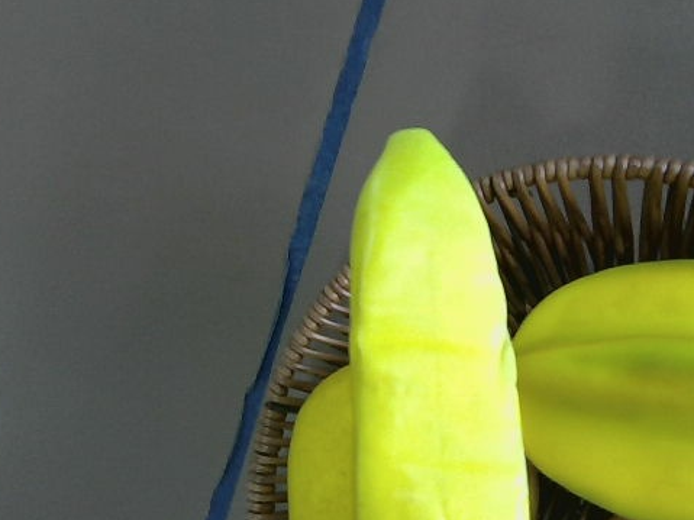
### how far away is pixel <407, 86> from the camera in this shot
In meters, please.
0.26 m

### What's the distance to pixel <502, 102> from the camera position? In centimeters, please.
25 cm

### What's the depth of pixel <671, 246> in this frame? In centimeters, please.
20 cm

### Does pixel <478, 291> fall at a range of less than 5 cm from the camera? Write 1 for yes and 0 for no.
0

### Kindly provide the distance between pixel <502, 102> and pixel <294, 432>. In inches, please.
6 in

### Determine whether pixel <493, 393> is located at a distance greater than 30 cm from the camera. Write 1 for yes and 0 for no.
0

